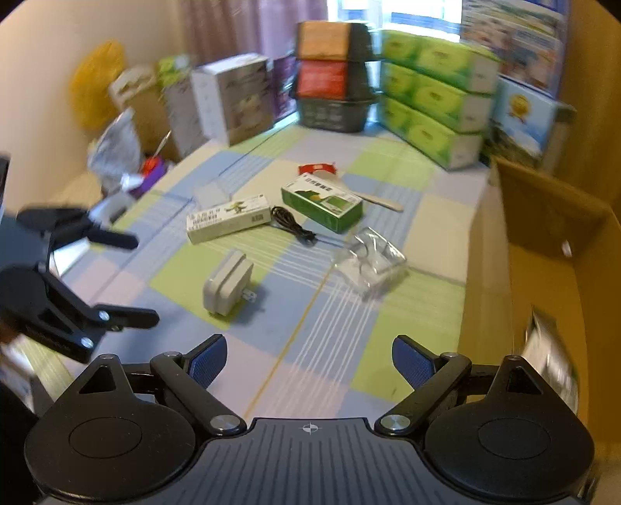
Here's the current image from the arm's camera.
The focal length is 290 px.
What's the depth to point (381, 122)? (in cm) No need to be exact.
I'd estimate 63 centimeters.

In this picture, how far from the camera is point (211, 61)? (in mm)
Roughly 1482 millimeters.

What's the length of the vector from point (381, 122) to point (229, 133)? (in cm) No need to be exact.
About 36 centimeters apart.

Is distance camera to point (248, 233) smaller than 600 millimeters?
yes

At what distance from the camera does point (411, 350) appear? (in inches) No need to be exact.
About 4 inches.

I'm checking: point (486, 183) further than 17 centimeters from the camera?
yes

